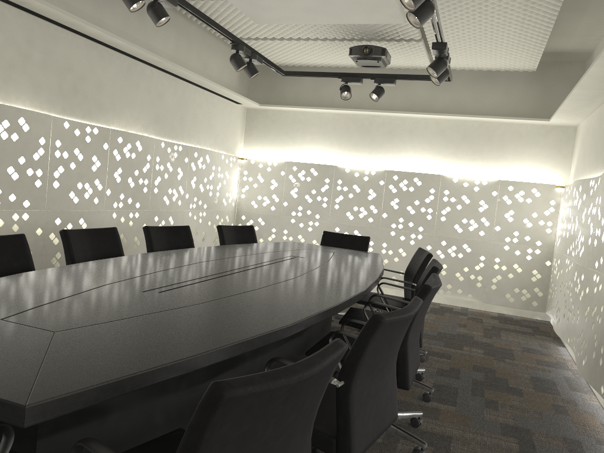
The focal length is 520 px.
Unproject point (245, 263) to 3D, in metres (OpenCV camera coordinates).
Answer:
(-0.31, 0.20, 2.81)

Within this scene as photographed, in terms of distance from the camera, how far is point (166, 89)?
4861 mm

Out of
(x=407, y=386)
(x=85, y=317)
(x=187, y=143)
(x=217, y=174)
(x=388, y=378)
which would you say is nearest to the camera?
(x=85, y=317)

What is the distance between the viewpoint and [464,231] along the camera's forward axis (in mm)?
5550

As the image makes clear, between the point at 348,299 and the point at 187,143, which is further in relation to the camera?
the point at 187,143

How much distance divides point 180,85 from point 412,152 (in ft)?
8.53

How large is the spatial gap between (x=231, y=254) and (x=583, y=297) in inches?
96.8

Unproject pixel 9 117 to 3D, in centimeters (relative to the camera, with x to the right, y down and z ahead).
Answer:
(-181, -67, 323)

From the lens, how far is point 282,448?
1.06 m

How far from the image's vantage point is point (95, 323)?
143 cm

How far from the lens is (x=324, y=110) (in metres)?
5.96

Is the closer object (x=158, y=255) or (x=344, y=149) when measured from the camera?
(x=158, y=255)

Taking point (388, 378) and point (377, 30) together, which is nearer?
point (388, 378)

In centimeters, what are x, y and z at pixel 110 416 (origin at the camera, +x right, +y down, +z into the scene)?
(-53, 53, 146)

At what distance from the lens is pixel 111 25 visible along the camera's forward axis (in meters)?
4.08

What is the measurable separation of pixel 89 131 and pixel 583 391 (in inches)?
154

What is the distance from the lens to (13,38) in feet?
10.8

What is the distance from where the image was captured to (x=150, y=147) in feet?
15.2

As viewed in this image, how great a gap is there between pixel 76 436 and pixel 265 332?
22.1 inches

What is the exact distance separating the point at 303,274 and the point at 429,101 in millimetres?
3778

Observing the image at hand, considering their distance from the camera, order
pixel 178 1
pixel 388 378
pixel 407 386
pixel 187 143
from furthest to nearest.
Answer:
pixel 187 143 > pixel 178 1 > pixel 407 386 > pixel 388 378

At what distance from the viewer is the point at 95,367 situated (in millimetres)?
1115

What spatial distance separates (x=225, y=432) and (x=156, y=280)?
1315 millimetres
